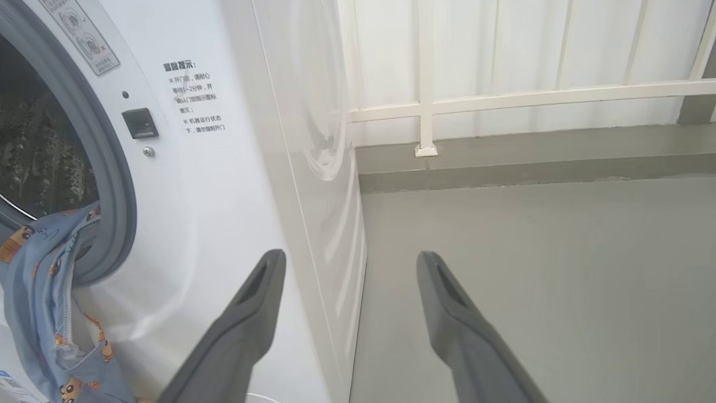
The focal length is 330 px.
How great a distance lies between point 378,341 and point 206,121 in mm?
493

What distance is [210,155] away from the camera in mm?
239

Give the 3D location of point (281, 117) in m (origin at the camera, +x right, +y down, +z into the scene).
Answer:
(-0.062, -0.068, 0.279)

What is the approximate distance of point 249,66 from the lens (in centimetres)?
22.7

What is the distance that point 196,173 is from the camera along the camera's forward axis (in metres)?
0.25

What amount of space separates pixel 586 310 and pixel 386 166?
0.67 m

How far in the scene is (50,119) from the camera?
60.8 cm

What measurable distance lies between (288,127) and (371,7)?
0.86 m

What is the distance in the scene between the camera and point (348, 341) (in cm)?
51.0

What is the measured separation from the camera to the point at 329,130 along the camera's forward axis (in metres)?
0.47

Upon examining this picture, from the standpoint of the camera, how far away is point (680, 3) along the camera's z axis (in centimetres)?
93.9

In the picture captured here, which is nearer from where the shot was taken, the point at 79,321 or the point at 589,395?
the point at 79,321

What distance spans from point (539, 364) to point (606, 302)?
200mm

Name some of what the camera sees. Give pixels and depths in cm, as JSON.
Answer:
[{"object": "grey gasket", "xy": [112, 186], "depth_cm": 28.3}, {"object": "washing machine", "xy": [213, 200], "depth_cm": 25.6}]

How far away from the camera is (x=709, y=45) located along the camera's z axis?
3.174ft

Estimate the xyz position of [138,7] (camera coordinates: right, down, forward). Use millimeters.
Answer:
(-127, -113, 198)

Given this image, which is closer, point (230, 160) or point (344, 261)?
point (230, 160)

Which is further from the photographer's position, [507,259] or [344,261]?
[507,259]
